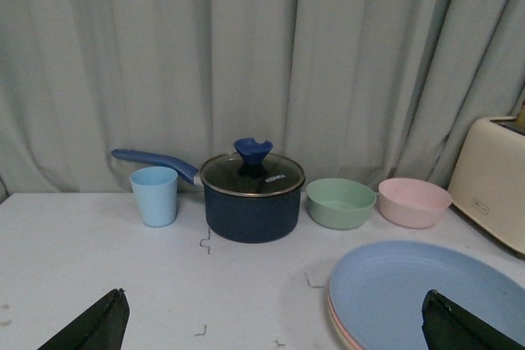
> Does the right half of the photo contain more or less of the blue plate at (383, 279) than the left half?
More.
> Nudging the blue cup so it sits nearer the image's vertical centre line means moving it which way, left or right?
Right.
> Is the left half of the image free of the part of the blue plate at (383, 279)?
Yes.
